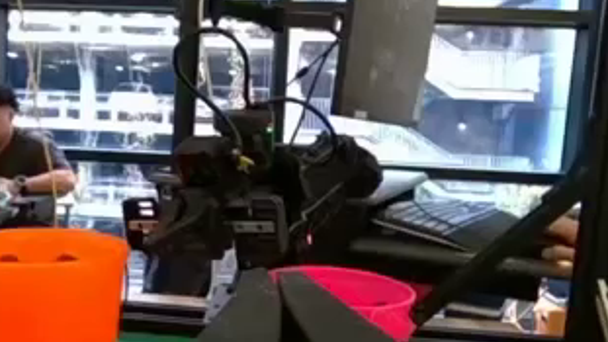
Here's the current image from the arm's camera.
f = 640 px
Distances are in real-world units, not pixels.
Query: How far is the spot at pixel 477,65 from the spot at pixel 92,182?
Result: 217 centimeters
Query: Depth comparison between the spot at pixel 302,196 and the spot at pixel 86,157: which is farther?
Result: the spot at pixel 86,157
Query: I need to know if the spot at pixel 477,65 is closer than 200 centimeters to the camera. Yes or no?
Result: no
